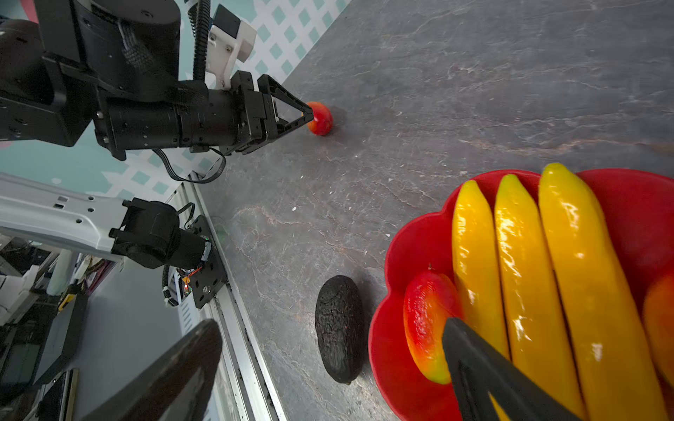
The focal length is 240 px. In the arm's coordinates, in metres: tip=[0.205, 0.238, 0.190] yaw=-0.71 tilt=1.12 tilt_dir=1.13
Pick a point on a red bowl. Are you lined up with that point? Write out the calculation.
Red bowl: at (427, 398)
Where the gripper would land if lowered vertically: (409, 351)
Error right in the picture ≈ 0.004 m
Error up in the picture ≈ -0.029 m
Picture right, in the arm's axes = (cos(yaw), sin(yaw)) = (cos(-0.71), sin(-0.71)) = (0.758, -0.652)
Picture up, in the arm's axes = (-sin(yaw), cos(yaw)) = (0.652, 0.758)
Move = error right × picture right + error up × picture up = 0.004 × (0.758, -0.652) + (-0.029) × (0.652, 0.758) = (-0.016, -0.025) m
New position = tip + move = (0.205, 0.238) + (-0.016, -0.025) = (0.189, 0.213) m
Length of the move = √((-0.016)² + (-0.025)²) = 0.030 m
Lined up (within 0.02 m)? 0.030 ≥ 0.02, so no
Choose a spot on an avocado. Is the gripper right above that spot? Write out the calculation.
Avocado: at (340, 314)
Where the gripper would land if lowered vertically: (409, 351)
Error right in the picture ≈ -0.061 m
Error up in the picture ≈ 0.032 m
Picture right, in the arm's axes = (cos(yaw), sin(yaw)) = (cos(-0.71), sin(-0.71)) = (0.758, -0.652)
Picture up, in the arm's axes = (-sin(yaw), cos(yaw)) = (0.652, 0.758)
Move = error right × picture right + error up × picture up = -0.061 × (0.758, -0.652) + 0.032 × (0.652, 0.758) = (-0.025, 0.064) m
New position = tip + move = (0.205, 0.238) + (-0.025, 0.064) = (0.180, 0.302) m
Length of the move = √((-0.025)² + 0.064²) = 0.069 m
Lined up (within 0.02 m)? 0.069 ≥ 0.02, so no
